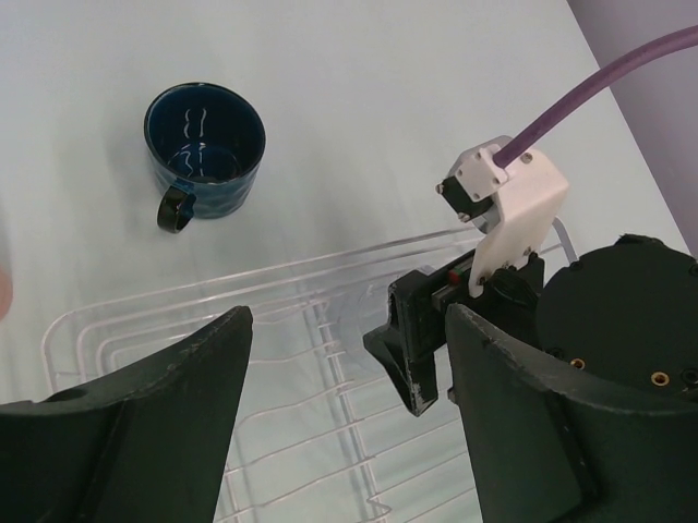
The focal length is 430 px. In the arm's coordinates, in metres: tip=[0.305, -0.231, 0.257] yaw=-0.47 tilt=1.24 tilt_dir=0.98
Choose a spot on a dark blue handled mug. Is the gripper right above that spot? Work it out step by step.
Dark blue handled mug: at (204, 133)
Going straight down, the gripper lands at: (255, 374)
Gap right in the picture: about -0.065 m
Gap up in the picture: about 0.204 m
Picture right, in the arm's axes = (cos(yaw), sin(yaw)) = (cos(-0.47), sin(-0.47)) = (0.892, -0.453)
Picture up, in the arm's axes = (-sin(yaw), cos(yaw)) = (0.453, 0.892)
Move = gap right * picture right + gap up * picture up = -0.065 * (0.892, -0.453) + 0.204 * (0.453, 0.892) = (0.034, 0.211) m
New position = tip + move = (0.305, -0.231) + (0.034, 0.211) = (0.339, -0.020) m
Length of the move = sqrt(0.034^2 + 0.211^2) = 0.214 m
Lined up (within 0.02 m)? 0.214 >= 0.02, so no
